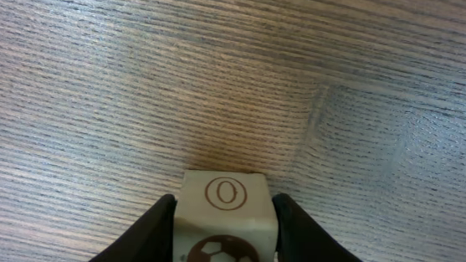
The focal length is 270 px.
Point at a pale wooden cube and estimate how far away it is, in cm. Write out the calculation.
Location: (224, 217)
Opposite edges: (174, 216), (275, 216)
Span in the image = 275 − 174 = 101 px
Physical span ≈ 3.0 cm
Depth = focal length × physical span ÷ span in the image = 270 × 3.0 ÷ 101 = 8.0 cm
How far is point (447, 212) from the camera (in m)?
0.112
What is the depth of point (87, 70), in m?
0.094
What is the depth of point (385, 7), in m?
0.089
